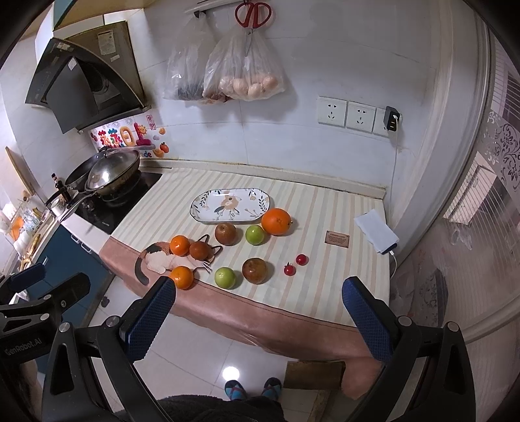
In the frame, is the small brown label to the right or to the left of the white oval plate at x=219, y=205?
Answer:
right
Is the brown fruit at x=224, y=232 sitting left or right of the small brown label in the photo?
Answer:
left
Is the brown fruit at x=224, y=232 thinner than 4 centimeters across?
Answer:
no
